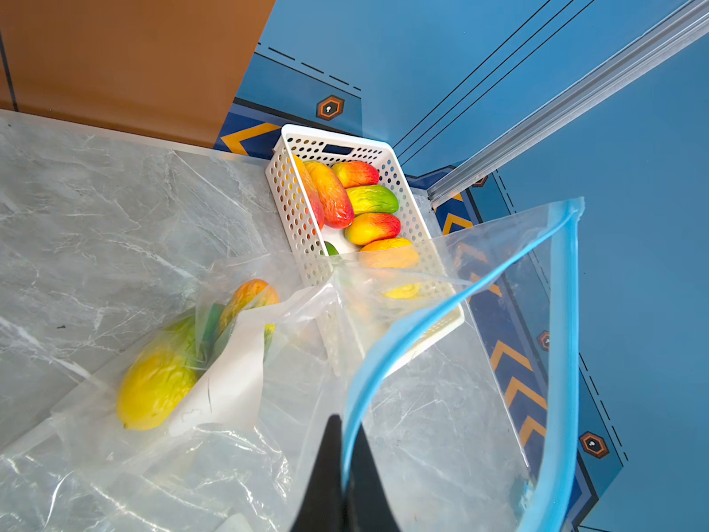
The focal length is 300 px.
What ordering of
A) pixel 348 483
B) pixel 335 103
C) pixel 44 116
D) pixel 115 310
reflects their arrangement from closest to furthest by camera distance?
1. pixel 348 483
2. pixel 115 310
3. pixel 44 116
4. pixel 335 103

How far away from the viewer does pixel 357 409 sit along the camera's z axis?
90mm

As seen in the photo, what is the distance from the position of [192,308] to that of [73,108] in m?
0.251

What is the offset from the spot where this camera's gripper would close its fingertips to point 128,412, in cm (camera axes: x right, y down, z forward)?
(-18.6, 6.5, 14.8)

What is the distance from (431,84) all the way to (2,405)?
0.596 metres

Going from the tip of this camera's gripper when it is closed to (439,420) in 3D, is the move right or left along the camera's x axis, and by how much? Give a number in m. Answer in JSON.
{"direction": "right", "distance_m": 0.146}

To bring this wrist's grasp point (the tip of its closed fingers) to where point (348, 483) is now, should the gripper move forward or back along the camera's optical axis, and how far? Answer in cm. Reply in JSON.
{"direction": "back", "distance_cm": 2.9}

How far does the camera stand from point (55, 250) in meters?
0.273

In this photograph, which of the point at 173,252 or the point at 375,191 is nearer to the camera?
the point at 173,252

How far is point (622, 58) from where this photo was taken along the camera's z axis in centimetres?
53.8

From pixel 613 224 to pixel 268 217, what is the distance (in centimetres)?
63.8

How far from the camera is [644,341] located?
55.7 cm

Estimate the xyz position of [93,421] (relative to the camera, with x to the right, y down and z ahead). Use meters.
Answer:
(-0.225, 0.125, 0.251)

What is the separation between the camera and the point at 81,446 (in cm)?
24.2

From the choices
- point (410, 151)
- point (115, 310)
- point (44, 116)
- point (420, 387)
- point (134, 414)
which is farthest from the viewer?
point (410, 151)

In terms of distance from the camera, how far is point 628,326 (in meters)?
0.571

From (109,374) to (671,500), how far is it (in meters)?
0.875

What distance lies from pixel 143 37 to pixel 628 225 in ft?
2.568

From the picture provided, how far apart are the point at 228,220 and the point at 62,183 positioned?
16.6 centimetres

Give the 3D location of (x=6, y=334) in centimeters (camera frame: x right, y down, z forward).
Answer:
(-28.5, 5.3, 23.6)

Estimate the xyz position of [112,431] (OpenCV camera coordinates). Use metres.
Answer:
(-0.213, 0.135, 0.257)

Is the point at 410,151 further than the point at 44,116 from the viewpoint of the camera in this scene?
Yes

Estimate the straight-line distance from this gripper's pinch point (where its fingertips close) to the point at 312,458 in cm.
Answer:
30.3

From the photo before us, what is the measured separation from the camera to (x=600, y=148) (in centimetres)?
59.1

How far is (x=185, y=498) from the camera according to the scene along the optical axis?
0.895ft

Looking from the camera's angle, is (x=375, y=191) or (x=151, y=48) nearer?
(x=151, y=48)

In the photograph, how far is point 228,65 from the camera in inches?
13.32
